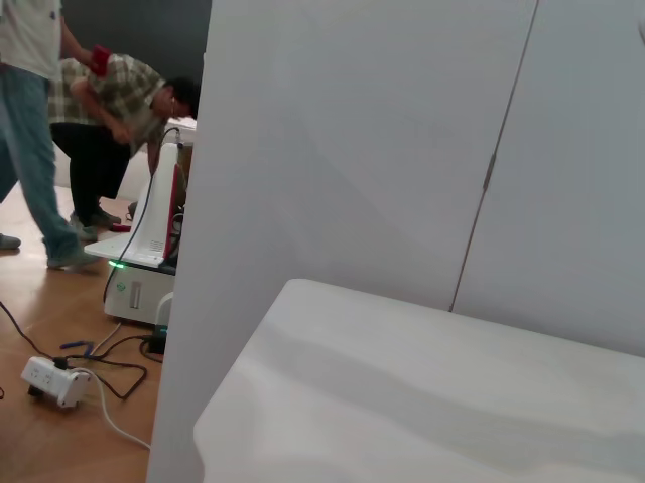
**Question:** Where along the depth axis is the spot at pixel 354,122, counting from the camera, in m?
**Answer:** 0.669 m

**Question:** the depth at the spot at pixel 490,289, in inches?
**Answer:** 27.8 in

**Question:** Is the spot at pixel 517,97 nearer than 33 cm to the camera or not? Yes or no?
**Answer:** no

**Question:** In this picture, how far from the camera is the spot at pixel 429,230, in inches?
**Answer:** 27.3 in

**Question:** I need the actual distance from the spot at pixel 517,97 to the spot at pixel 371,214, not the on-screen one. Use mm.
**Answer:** 199 mm

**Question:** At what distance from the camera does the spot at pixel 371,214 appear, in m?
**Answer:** 0.694 m

